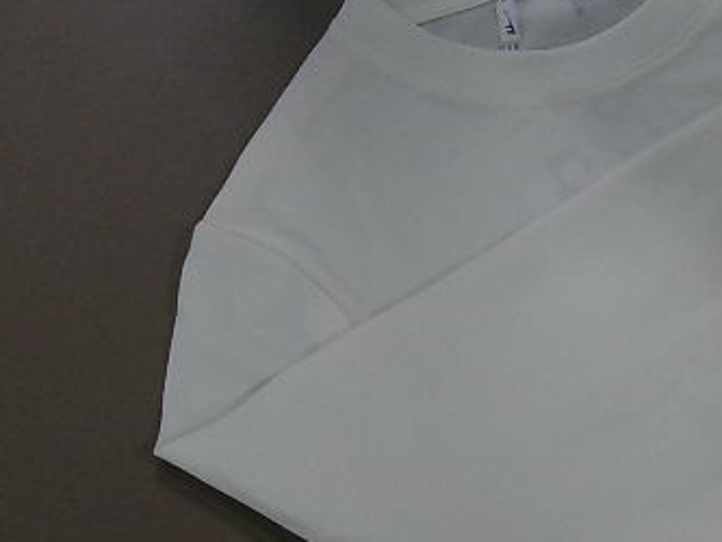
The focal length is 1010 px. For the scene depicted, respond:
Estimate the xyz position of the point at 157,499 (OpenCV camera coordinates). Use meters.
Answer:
(-0.072, 0.081, 0.354)

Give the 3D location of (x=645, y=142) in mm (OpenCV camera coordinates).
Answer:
(117, -53, 419)

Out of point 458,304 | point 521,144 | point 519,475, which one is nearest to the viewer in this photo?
point 519,475

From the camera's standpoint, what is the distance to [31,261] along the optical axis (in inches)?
15.19

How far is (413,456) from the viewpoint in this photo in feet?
1.187

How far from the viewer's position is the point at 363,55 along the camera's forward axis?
42.7 cm

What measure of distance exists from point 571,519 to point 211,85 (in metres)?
0.223

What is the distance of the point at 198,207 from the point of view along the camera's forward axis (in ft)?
1.308

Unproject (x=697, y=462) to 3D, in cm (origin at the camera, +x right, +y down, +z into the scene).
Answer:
(12.2, 7.0, 36.5)

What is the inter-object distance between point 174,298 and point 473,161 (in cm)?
13.2

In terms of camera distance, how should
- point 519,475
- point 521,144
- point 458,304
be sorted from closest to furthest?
point 519,475, point 458,304, point 521,144

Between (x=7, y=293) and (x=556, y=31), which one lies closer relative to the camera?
(x=7, y=293)

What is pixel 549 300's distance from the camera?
15.28 inches

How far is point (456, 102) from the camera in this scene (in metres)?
0.421

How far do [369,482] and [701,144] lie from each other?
0.648 ft

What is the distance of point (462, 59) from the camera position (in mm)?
429

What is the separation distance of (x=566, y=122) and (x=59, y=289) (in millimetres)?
214

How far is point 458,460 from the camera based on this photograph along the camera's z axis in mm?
362

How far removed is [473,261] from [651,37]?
134mm

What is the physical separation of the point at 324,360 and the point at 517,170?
0.113 m

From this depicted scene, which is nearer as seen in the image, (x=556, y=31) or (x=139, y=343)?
(x=139, y=343)

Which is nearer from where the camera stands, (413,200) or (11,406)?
(11,406)

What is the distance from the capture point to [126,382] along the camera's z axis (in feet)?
1.212
